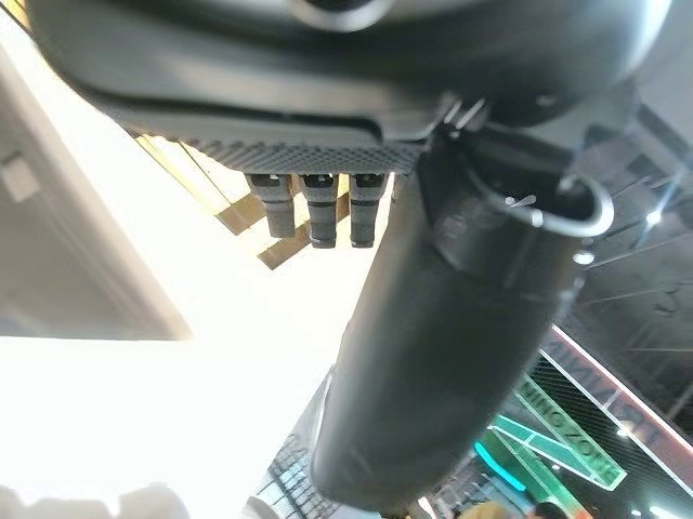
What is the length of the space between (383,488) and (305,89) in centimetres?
8.9

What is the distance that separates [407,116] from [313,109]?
1.4 cm

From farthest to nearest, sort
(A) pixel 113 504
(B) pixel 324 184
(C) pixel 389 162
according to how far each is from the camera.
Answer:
(B) pixel 324 184 > (A) pixel 113 504 > (C) pixel 389 162

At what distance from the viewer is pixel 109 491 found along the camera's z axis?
0.09 meters

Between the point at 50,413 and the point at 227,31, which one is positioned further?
the point at 50,413

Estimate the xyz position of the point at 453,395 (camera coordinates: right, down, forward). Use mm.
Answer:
(18, 24, 64)

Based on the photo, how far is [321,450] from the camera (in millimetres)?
86

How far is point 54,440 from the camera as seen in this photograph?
0.292 ft

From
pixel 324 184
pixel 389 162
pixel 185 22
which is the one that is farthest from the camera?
pixel 324 184

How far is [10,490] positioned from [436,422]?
96 mm

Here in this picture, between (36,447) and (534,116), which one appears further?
(36,447)

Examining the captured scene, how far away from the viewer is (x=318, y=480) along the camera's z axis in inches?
3.54

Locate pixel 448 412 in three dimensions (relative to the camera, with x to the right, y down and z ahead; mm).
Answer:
(18, 28, 67)

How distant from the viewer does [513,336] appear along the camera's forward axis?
56 millimetres

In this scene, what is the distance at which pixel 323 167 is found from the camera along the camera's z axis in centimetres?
7.3

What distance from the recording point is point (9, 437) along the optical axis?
0.08m

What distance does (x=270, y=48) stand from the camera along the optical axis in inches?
1.64

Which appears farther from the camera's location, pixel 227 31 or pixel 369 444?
pixel 369 444

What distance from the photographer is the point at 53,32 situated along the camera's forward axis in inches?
1.59

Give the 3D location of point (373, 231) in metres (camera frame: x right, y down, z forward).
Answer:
(0.006, -0.020, 0.164)

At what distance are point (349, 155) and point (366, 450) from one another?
65 mm

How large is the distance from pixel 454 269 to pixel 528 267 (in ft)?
0.04

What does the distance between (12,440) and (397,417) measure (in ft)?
0.31
